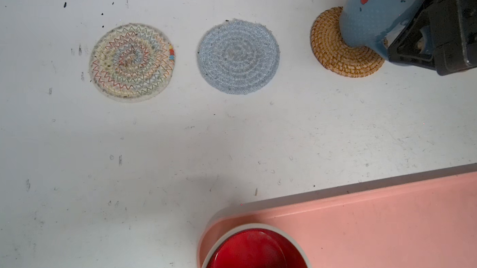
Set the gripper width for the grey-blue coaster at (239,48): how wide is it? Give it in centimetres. About 10.6 centimetres.
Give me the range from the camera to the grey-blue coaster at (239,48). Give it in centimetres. It's roughly 30.2 centimetres from the lens.
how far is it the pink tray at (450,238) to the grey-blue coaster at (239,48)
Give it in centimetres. About 32.4 centimetres.
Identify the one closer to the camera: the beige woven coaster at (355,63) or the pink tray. The pink tray, by the look of it.
